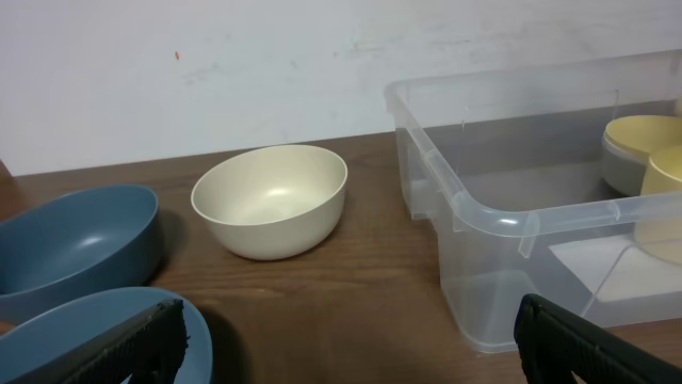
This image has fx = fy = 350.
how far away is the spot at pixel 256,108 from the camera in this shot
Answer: 56.7 centimeters
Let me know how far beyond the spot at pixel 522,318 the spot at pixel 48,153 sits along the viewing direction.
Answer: 50.2 centimeters
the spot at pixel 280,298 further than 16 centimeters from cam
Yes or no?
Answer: yes
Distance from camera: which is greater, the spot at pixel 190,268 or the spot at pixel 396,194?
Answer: the spot at pixel 396,194
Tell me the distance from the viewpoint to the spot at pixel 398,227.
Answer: 37.9 centimeters
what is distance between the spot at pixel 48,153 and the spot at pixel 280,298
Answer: 54.9 centimeters
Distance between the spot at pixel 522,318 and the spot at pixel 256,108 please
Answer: 54.7 centimeters
